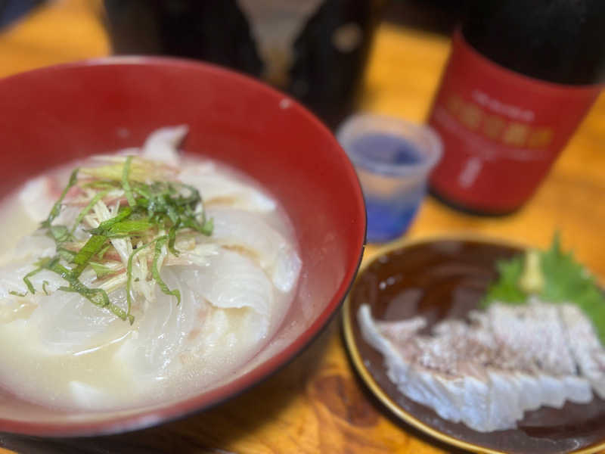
nearer of the white fish fillet at column 487, row 362 and the blue plastic cup at column 389, row 169 = the white fish fillet
spatial distance the chopped herb garnish at column 123, row 227 to the white fish fillet at column 487, row 362 = 16.2 cm
pixel column 242, row 349 depth from viewpoint = 25.8 cm
distance between pixel column 230, row 289 and the blue plastic cup at column 389, row 169 = 12.3 cm
camera depth of the chopped herb garnish at column 123, row 227 = 25.5 cm
depth of pixel column 365, row 280 = 32.1 cm
range to pixel column 474, row 359 = 29.3 cm
pixel column 230, row 289 distance from viewpoint = 26.5 cm
